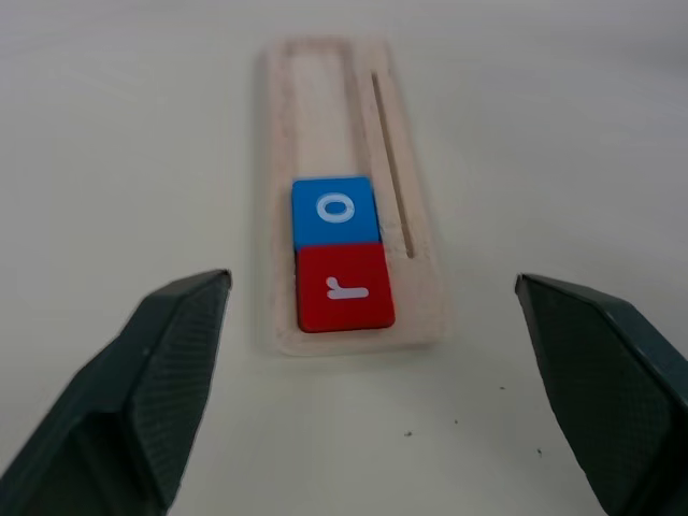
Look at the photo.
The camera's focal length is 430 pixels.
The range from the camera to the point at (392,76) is 21 cm.
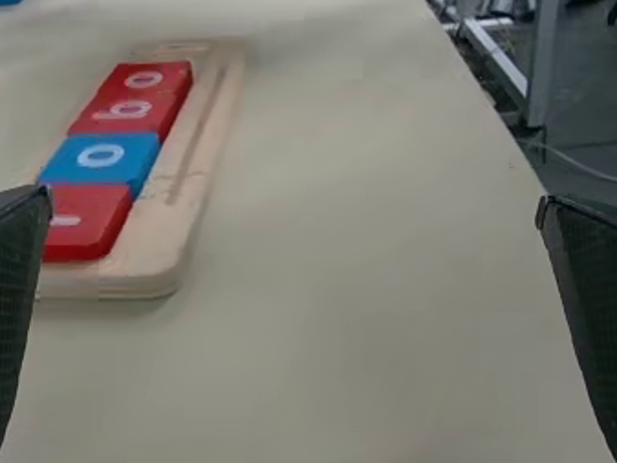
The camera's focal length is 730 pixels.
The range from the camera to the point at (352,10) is 34 cm.
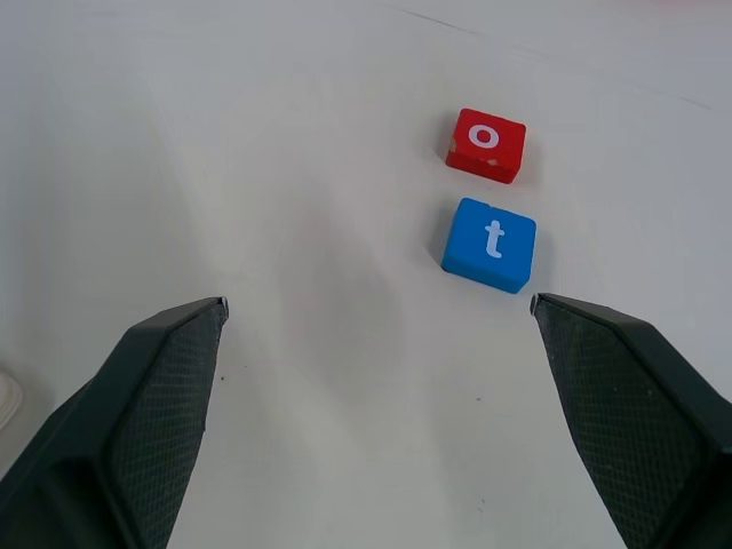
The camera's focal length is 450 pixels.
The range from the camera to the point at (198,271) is 16 cm.
